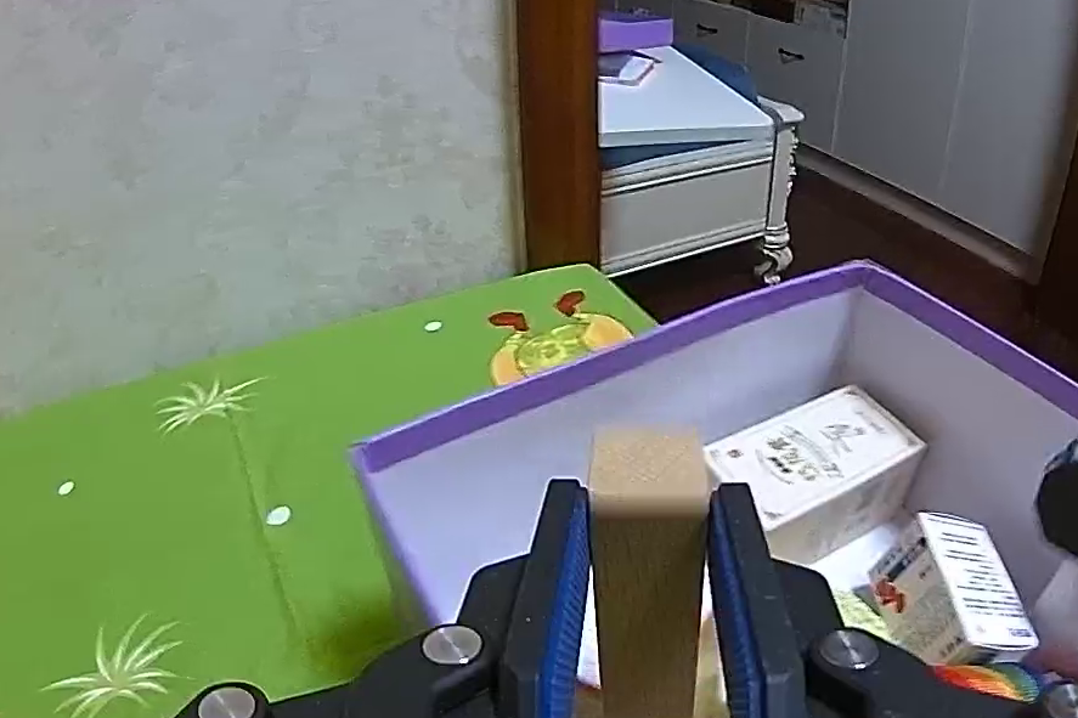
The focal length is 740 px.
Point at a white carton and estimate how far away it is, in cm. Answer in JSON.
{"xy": [819, 457], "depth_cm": 31.8}
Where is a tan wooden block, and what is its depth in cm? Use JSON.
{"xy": [645, 554], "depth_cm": 11.4}
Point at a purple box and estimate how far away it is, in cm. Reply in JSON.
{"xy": [607, 378], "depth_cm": 31.5}
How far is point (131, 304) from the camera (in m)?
0.434
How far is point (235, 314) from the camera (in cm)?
48.4
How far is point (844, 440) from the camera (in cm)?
32.6
